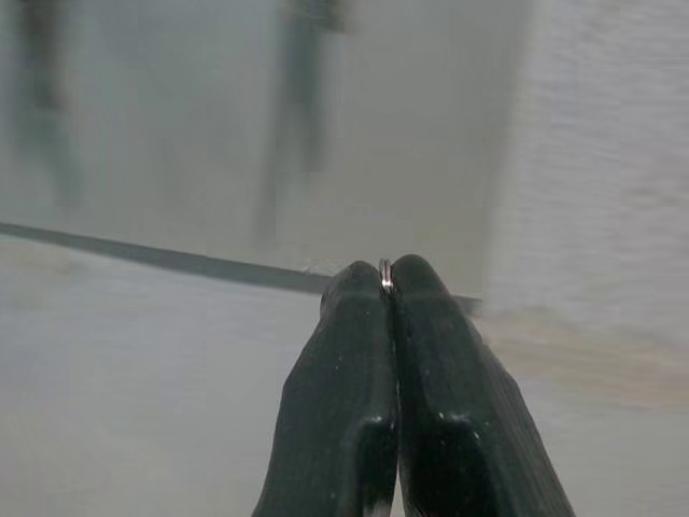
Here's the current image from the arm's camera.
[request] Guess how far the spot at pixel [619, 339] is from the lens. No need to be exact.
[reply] 18cm
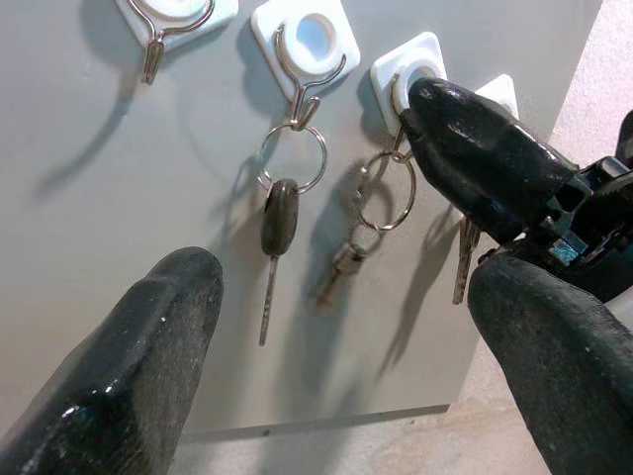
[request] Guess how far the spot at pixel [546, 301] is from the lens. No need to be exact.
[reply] 7cm
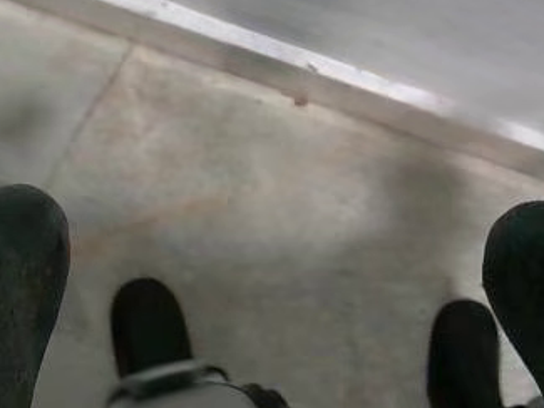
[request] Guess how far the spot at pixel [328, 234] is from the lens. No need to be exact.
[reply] 67cm
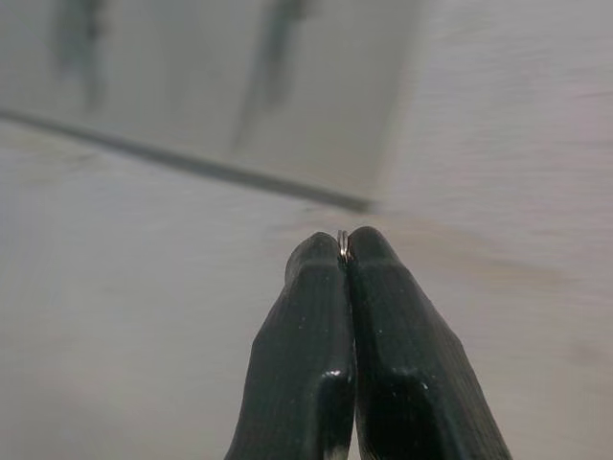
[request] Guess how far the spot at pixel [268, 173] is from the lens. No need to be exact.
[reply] 26cm
